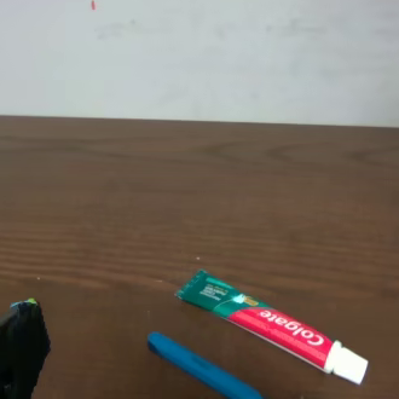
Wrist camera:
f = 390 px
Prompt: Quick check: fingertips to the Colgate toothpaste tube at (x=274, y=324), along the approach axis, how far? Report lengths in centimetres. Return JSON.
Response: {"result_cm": 13.2}

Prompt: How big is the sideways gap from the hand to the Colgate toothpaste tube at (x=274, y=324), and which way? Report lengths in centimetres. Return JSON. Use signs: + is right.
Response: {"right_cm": 3.6}

